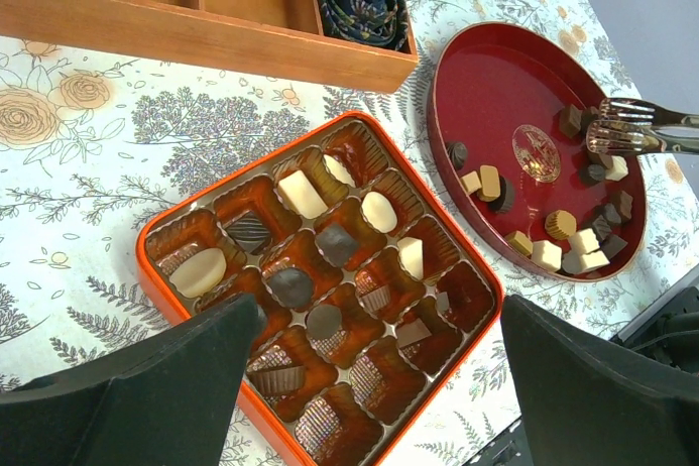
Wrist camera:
Relative to my fingers, the orange tray seen at (334, 426) is on my left.
The estimated depth of the red plate seen at (509, 78) from the camera is twenty inches.
Counting only the direction the gripper points, the brown chocolate seen at (500, 206) is ahead of the jaw tips by eight inches.
With respect to the fingers, the brown chocolate seen at (500, 206) is located on the right.
Relative to my fingers, the red plate seen at (509, 78) is on my right.
